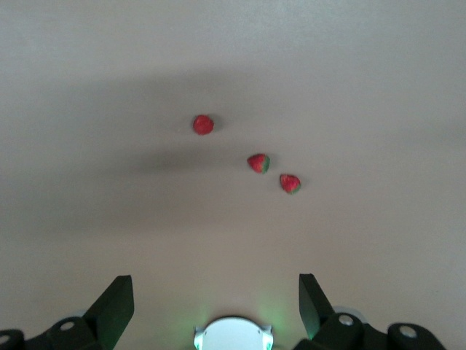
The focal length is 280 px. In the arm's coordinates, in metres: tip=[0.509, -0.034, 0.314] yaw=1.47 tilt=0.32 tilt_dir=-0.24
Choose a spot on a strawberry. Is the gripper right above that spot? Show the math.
Strawberry: pixel (259, 162)
Going straight down, the gripper lands at: (235, 128)
Gap right in the picture ≈ 0.040 m
Gap up in the picture ≈ -0.052 m
Picture right, in the arm's axes = (cos(yaw), sin(yaw)) = (cos(1.47), sin(1.47)) = (0.101, 0.995)
Picture up, in the arm's axes = (-sin(yaw), cos(yaw)) = (-0.995, 0.101)
Move = gap right × picture right + gap up × picture up = 0.040 × (0.101, 0.995) + (-0.052) × (-0.995, 0.101) = (0.056, 0.035) m
Target = tip + move = (0.509, -0.034) + (0.056, 0.035) = (0.565, 0.001) m
Length of the move = √(0.056² + 0.035²) = 0.066 m
Lined up (within 0.02 m)? 0.066 ≥ 0.02, so no
